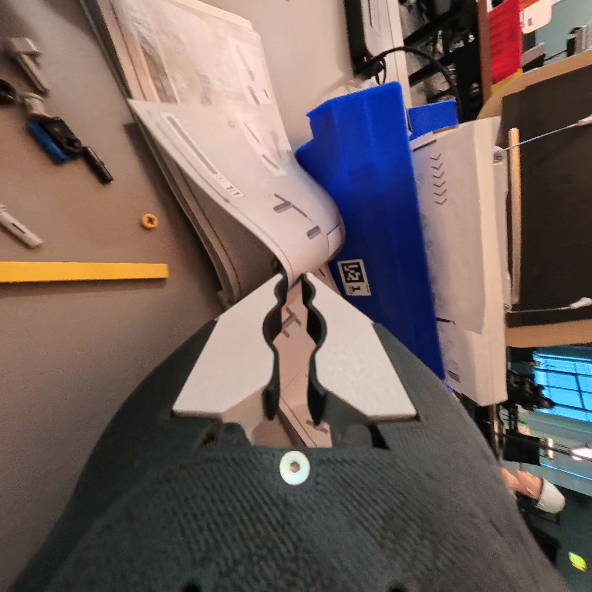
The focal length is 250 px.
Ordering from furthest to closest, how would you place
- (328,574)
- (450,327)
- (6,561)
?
(450,327), (6,561), (328,574)

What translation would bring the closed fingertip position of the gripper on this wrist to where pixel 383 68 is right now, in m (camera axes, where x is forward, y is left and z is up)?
(0.186, -0.119, 0.296)

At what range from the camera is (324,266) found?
0.859 ft

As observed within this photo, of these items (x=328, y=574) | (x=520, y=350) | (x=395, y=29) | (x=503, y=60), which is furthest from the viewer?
(x=520, y=350)

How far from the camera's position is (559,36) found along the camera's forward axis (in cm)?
329.8

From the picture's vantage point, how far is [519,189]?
0.295 meters

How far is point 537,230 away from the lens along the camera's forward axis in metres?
0.305

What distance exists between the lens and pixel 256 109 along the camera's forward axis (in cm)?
19.8

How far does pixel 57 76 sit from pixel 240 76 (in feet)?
0.390

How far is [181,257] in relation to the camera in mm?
156

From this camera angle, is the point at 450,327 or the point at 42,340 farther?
the point at 450,327

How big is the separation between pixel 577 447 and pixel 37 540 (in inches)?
278.88

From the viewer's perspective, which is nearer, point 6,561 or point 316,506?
point 316,506

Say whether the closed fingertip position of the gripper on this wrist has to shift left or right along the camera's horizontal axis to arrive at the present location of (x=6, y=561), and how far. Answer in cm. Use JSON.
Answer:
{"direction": "left", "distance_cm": 11.8}

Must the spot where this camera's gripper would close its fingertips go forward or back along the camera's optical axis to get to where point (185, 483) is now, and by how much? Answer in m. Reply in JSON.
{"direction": "back", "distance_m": 0.105}

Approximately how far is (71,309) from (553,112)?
1.515ft

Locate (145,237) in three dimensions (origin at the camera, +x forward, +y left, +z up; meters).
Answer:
(0.141, 0.085, 0.033)

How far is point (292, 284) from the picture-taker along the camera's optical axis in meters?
0.147

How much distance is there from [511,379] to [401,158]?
2582mm

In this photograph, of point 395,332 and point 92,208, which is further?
point 395,332

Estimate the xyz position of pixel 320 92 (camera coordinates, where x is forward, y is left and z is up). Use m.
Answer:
(0.269, -0.027, 0.221)

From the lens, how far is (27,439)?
106mm

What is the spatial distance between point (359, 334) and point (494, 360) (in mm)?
198

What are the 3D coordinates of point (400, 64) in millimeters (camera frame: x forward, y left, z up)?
(454, -191, 424)

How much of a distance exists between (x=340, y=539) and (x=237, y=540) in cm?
1.7

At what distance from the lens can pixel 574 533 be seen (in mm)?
3779

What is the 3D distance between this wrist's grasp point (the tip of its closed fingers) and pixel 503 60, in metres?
1.720
